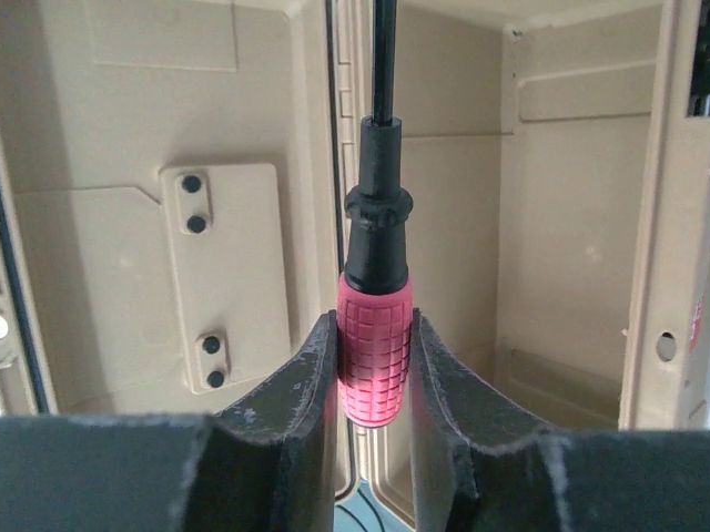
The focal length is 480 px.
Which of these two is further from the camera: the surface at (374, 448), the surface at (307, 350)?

I'd go with the surface at (374, 448).

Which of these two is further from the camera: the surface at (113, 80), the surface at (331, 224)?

I'd go with the surface at (331, 224).

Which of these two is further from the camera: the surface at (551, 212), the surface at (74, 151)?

I'd go with the surface at (551, 212).

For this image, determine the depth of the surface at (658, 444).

Depth: 3.2 cm.

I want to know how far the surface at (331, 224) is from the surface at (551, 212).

The distance is about 20.3 cm.

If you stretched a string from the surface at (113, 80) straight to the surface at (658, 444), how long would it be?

Estimated: 36.6 cm.

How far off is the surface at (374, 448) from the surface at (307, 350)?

36.0 cm or so.

